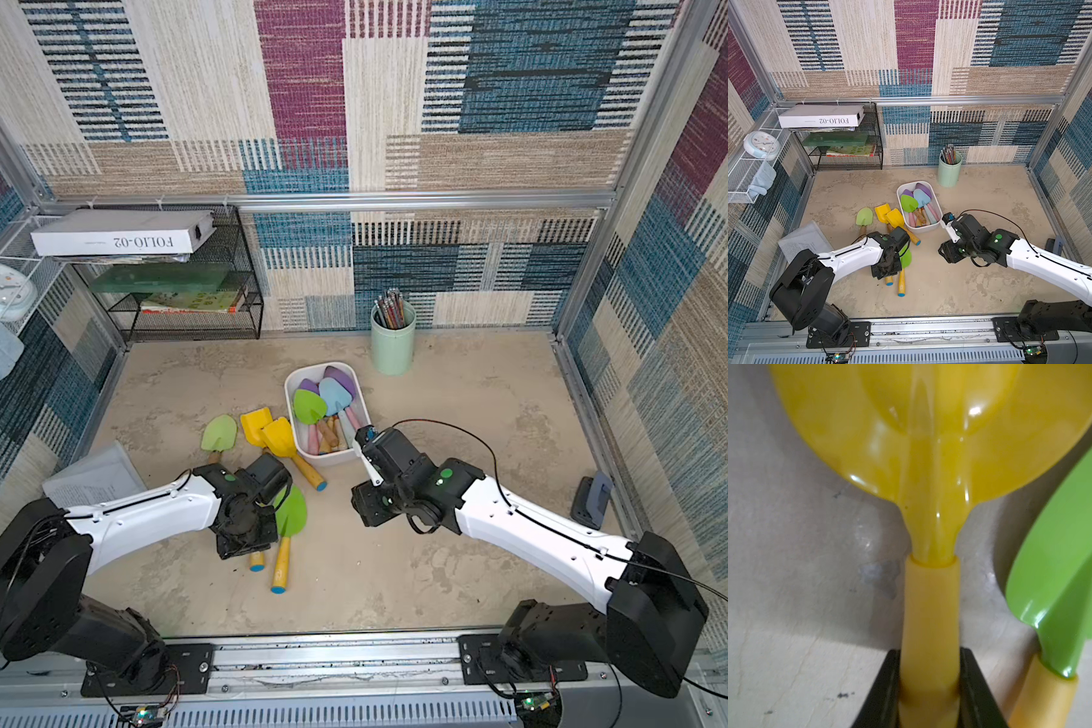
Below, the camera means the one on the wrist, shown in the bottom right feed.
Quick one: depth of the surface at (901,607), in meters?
0.087 meters.
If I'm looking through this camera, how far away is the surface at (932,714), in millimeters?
70 millimeters.
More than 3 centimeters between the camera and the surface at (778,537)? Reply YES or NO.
YES.
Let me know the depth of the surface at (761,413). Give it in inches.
2.5 inches.
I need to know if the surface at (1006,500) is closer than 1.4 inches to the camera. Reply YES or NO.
NO.
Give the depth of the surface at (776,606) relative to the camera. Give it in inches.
3.6 inches.
